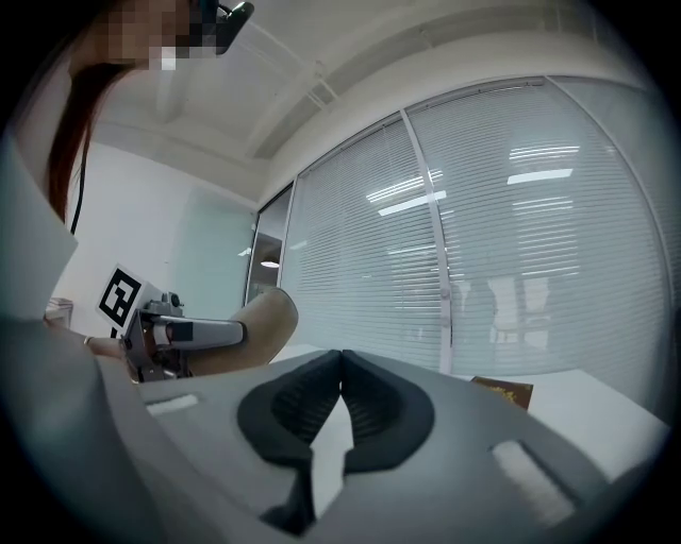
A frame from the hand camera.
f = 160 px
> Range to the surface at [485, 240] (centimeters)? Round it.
Approximately 46 centimeters.
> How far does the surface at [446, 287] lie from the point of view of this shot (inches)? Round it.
Depth: 20 inches.
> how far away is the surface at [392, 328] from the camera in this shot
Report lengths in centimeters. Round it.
About 63 centimeters.
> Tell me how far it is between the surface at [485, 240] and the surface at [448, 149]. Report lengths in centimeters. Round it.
I get 50 centimeters.
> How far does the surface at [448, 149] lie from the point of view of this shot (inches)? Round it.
Maybe 23 inches.
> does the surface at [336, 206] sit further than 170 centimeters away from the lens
No.
